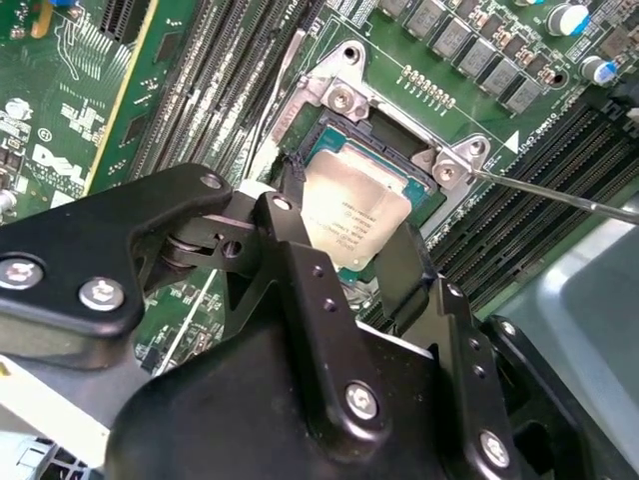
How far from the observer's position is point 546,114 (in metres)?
0.137

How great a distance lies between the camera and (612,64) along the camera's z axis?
122mm

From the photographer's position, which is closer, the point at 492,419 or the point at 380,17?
the point at 492,419

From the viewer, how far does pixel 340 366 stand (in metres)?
0.068

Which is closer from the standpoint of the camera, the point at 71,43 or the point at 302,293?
the point at 302,293

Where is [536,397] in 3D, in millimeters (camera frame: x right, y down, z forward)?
(55, 41, 99)

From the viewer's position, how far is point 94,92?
142 mm

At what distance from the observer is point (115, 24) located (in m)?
0.121

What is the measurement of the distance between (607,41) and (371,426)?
138 millimetres

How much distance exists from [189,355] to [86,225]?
150 mm

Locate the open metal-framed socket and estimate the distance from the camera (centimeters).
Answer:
(340,98), 13.3 centimeters

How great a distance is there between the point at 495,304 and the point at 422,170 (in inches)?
3.01

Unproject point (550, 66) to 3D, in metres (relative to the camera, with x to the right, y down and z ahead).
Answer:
(0.077, -0.056, 0.129)

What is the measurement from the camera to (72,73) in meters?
0.139

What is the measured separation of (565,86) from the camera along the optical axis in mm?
132

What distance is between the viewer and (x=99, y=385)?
6.2 cm

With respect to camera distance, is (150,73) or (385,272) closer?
(150,73)

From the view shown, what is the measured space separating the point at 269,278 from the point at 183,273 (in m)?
0.026
